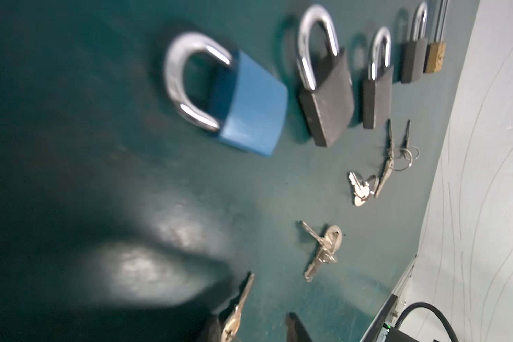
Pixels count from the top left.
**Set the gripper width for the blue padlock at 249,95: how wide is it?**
Something like 2.3 centimeters.

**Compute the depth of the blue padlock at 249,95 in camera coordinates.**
Looks like 7.0 centimeters.

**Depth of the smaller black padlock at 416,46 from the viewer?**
Close to 17.7 centimeters.

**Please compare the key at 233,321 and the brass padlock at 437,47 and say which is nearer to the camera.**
Looks like the key.

